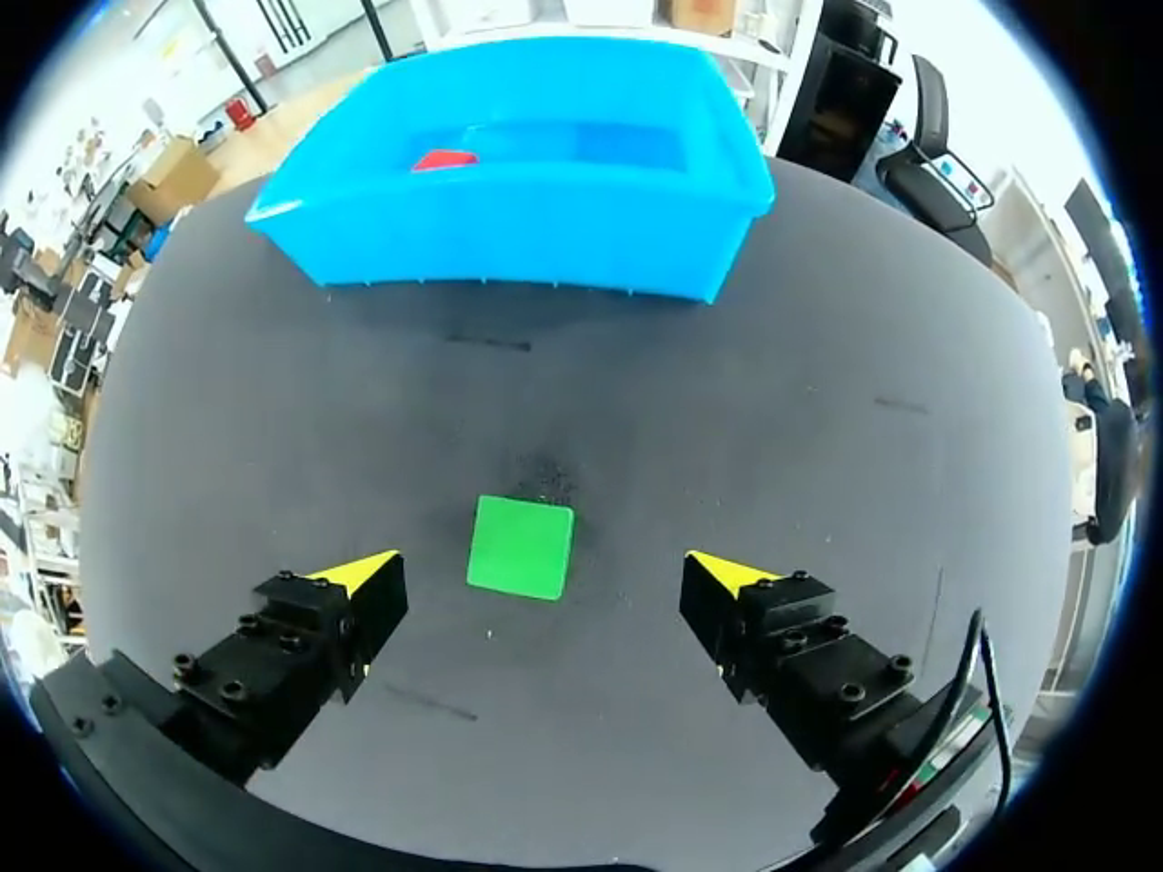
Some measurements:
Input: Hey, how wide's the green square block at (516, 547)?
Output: 1.1 inches
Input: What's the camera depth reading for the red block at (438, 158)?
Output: 6.3 inches
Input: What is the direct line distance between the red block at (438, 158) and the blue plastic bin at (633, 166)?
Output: 4.3 inches
